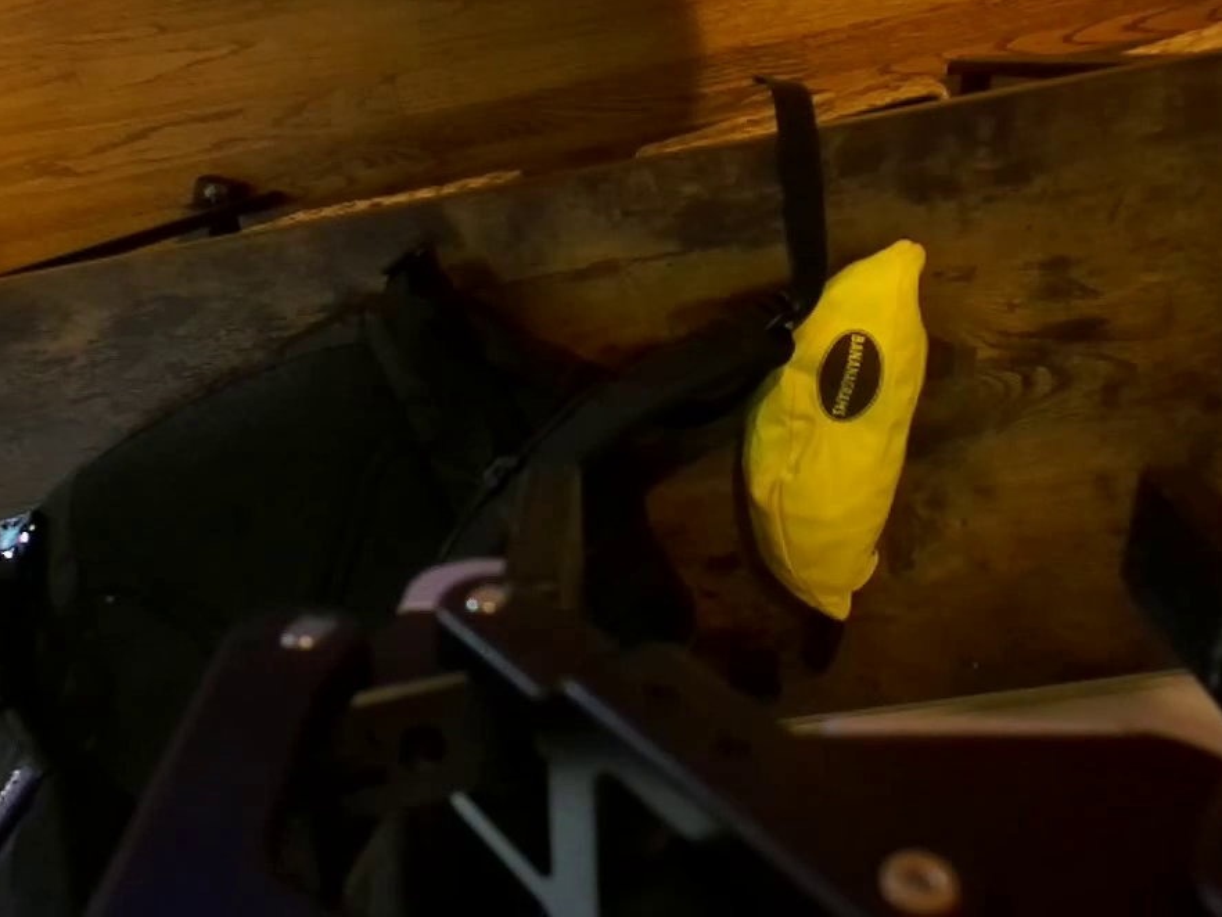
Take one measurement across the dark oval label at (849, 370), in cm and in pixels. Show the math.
True size ≈ 4.5 cm
Edges: (849, 331), (849, 419)
Size in pixels = 419 - 331 = 88 px
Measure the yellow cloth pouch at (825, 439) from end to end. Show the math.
True size ≈ 18.2 cm
Edges: (789, 586), (872, 256)
Size in pixels = √((872 - 789)² + (586 - 256)²) = 340 px
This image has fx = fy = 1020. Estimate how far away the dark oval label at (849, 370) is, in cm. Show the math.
Depth = focal length · true size / size in pixels = 1020 · 4.5 / 88 = 52.2 cm
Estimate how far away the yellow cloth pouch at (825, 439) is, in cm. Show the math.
Depth = focal length · true size / size in pixels = 1020 · 18.2 / 340 = 54.6 cm
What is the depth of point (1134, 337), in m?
0.55
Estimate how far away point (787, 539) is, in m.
0.54
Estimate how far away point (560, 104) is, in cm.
128.6
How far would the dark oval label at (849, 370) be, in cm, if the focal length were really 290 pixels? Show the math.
Depth = focal length · true size / size in pixels = 290 · 4.5 / 88 = 14.8 cm
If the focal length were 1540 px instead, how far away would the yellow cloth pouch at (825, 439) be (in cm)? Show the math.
Depth = focal length · true size / size in pixels = 1540 · 18.2 / 340 = 82.4 cm
